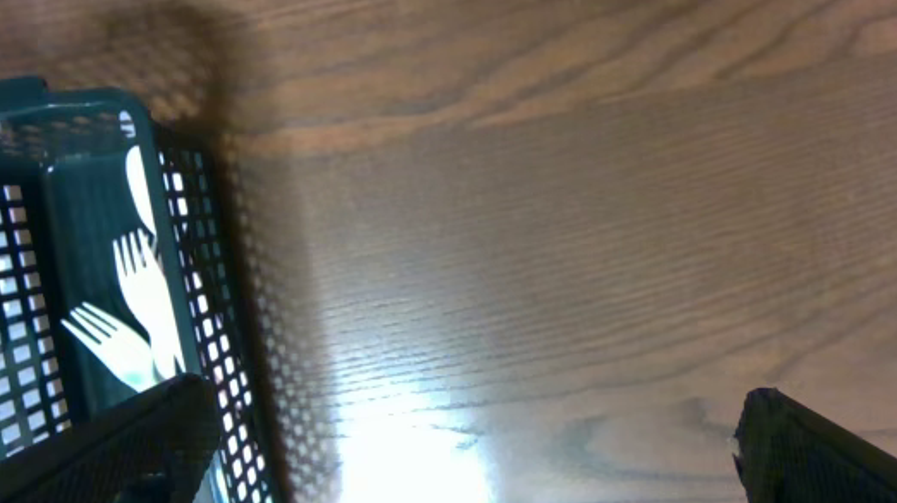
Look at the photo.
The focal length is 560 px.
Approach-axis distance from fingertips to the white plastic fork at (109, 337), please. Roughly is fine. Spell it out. one hundred eighty-five millimetres
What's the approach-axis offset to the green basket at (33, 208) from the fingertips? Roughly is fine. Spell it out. two hundred twelve millimetres
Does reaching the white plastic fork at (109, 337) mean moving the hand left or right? left
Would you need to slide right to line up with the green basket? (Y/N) N
